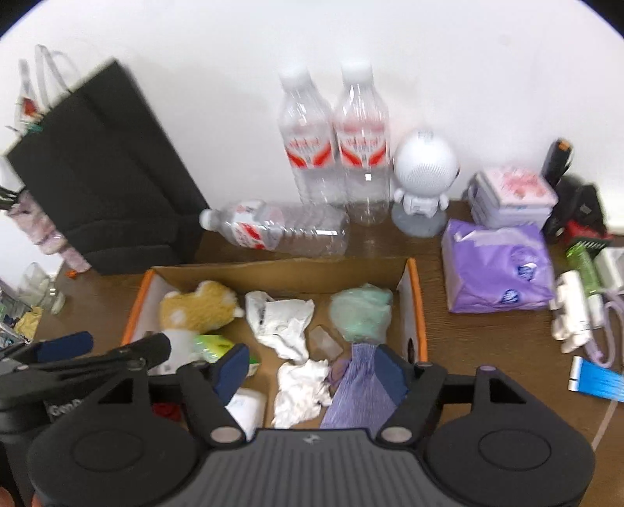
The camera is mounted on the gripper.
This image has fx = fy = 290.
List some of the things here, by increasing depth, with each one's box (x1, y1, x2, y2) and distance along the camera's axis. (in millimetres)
- black paper bag: [7, 60, 207, 274]; 250 mm
- purple cloth: [320, 344, 396, 438]; 250 mm
- crumpled white tissue: [273, 360, 332, 429]; 268 mm
- clear plastic bottle: [333, 62, 391, 225]; 272 mm
- purple tissue pack: [442, 219, 554, 313]; 274 mm
- green plastic bag: [329, 284, 393, 344]; 277 mm
- clear plastic bottle: [278, 67, 346, 206]; 284 mm
- white round-headed figurine: [392, 131, 459, 236]; 294 mm
- green plastic bag: [195, 335, 260, 377]; 294 mm
- crumpled white tissue: [245, 291, 314, 364]; 309 mm
- yellow plush toy: [160, 281, 244, 335]; 325 mm
- cardboard box: [123, 257, 427, 427]; 330 mm
- clear plastic bottle: [200, 200, 349, 257]; 348 mm

